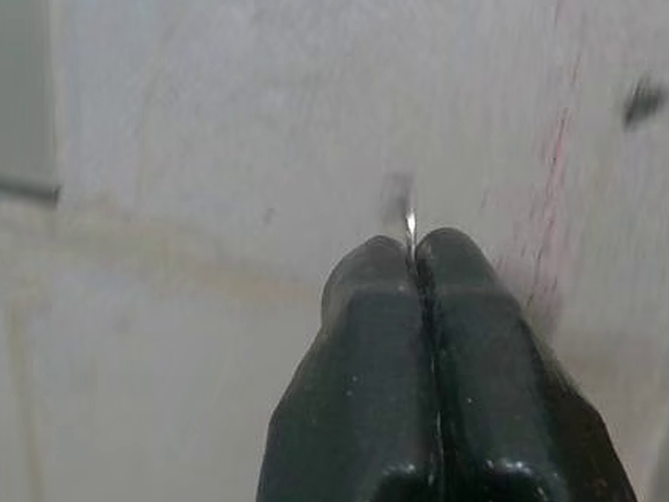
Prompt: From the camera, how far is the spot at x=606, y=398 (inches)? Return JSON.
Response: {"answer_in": 9.6}

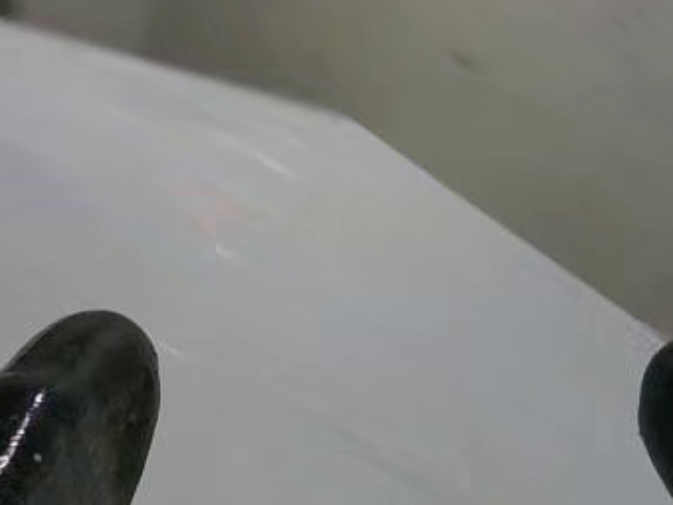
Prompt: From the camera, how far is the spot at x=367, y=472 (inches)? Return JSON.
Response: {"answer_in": 11.0}

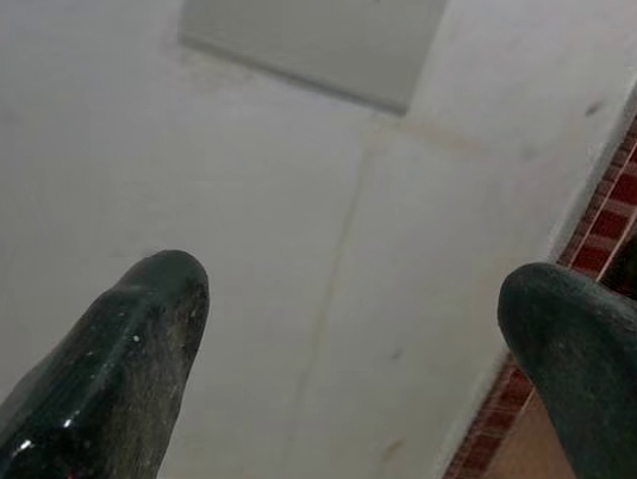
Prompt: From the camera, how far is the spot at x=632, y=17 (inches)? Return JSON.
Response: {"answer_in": 22.3}

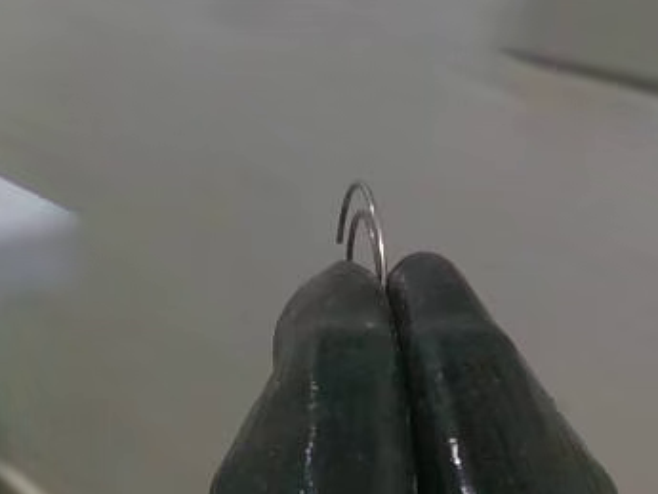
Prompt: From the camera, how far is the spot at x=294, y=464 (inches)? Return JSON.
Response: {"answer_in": 2.4}

